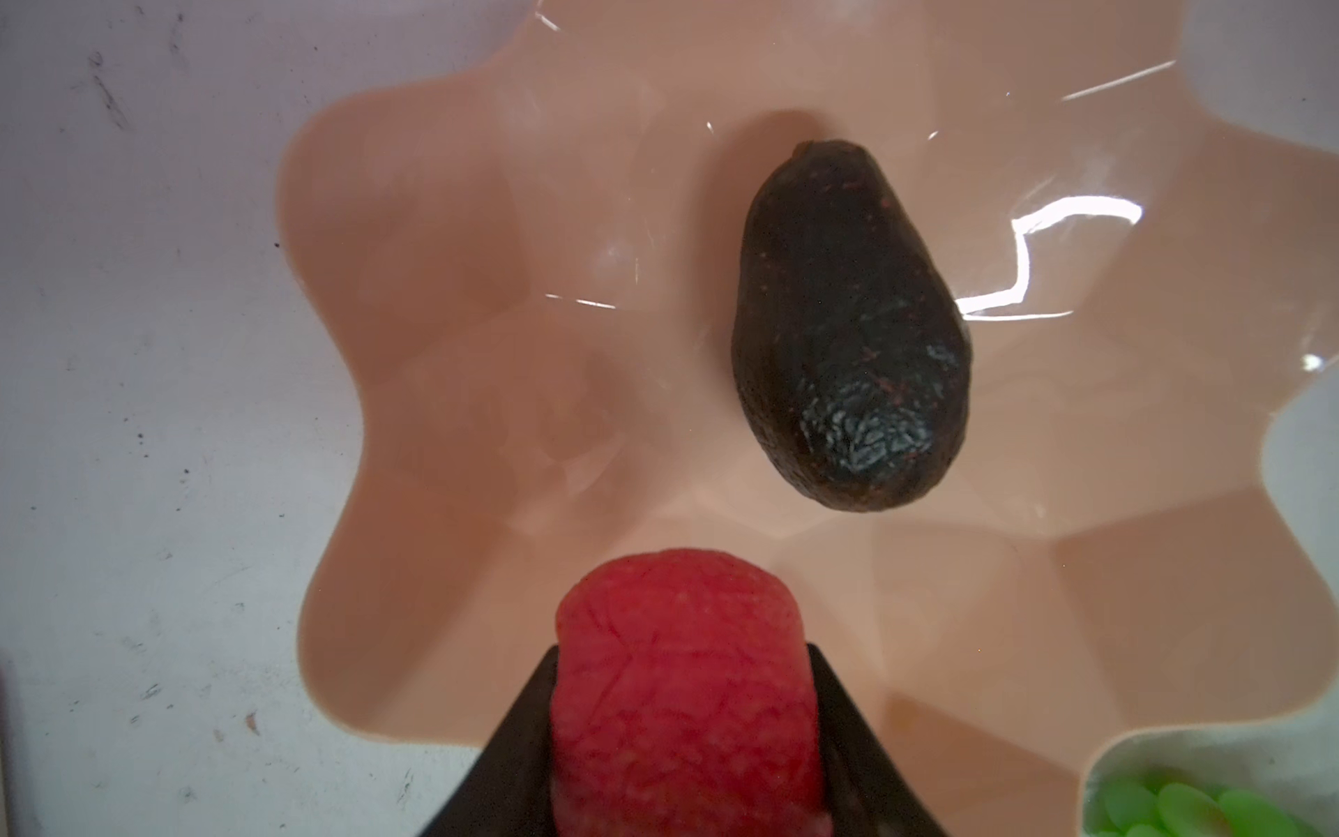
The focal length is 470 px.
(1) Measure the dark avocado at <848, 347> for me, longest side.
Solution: 8.8 centimeters
